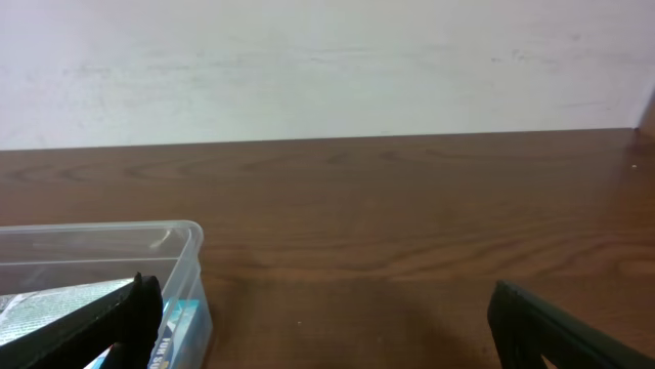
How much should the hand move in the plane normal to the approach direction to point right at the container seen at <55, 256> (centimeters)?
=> Shift 23 cm to the left and 10 cm down.
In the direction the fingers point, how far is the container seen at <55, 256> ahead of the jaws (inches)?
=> Still 6 in.
